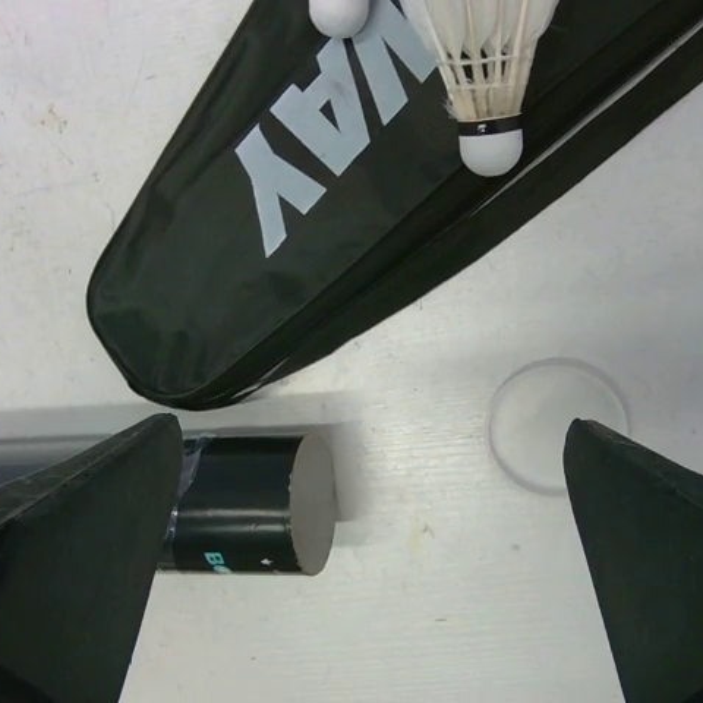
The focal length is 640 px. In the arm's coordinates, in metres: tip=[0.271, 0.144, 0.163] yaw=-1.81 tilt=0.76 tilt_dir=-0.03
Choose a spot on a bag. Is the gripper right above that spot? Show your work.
Bag: at (312, 211)
Spot straight below the gripper: (441, 345)
Error right in the image ≈ -0.062 m
Error up in the image ≈ 0.064 m
Image right, in the arm's axes = (cos(yaw), sin(yaw)) = (cos(-1.81), sin(-1.81)) = (-0.237, -0.972)
Image up, in the arm's axes = (-sin(yaw), cos(yaw)) = (0.972, -0.237)
Move = error right × image right + error up × image up = -0.062 × (-0.237, -0.972) + 0.064 × (0.972, -0.237) = (0.077, 0.045) m
Goal = tip + move = (0.271, 0.144) + (0.077, 0.045) = (0.348, 0.189) m
Distance to move = √(0.077² + 0.045²) = 0.089 m
Lined up (within 0.02 m)? 0.089 ≥ 0.02, so no
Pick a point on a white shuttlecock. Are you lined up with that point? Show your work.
White shuttlecock: at (481, 35)
Spot straight below the gripper: (441, 345)
Error right in the image ≈ 0.018 m
Error up in the image ≈ 0.127 m
Image right, in the arm's axes = (cos(yaw), sin(yaw)) = (cos(-1.81), sin(-1.81)) = (-0.237, -0.972)
Image up, in the arm's axes = (-sin(yaw), cos(yaw)) = (0.972, -0.237)
Move = error right × image right + error up × image up = 0.018 × (-0.237, -0.972) + 0.127 × (0.972, -0.237) = (0.119, -0.048) m
Goal = tip + move = (0.271, 0.144) + (0.119, -0.048) = (0.390, 0.096) m
Distance to move = √(0.119² + (-0.048)²) = 0.128 m
Lined up (within 0.02 m)? 0.128 ≥ 0.02, so no
